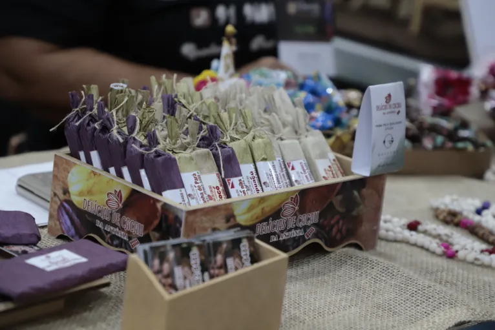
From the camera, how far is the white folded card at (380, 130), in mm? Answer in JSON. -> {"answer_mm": 1162}
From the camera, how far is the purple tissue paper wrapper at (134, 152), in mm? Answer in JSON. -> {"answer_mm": 1057}
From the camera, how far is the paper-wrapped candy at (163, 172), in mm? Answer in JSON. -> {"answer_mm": 1040}
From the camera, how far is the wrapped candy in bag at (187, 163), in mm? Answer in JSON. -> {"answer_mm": 1060}
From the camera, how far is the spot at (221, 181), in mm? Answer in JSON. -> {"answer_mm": 1087}
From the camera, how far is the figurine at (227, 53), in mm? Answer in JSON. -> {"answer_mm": 1458}
